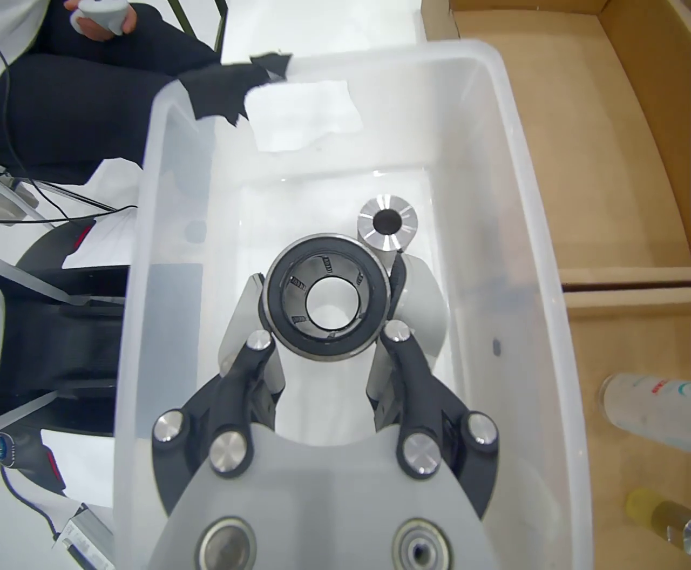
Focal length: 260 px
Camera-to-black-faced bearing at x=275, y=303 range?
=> About 10.4 cm
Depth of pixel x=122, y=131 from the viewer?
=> About 38.1 cm
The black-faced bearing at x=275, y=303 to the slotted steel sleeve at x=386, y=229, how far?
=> About 9.0 cm
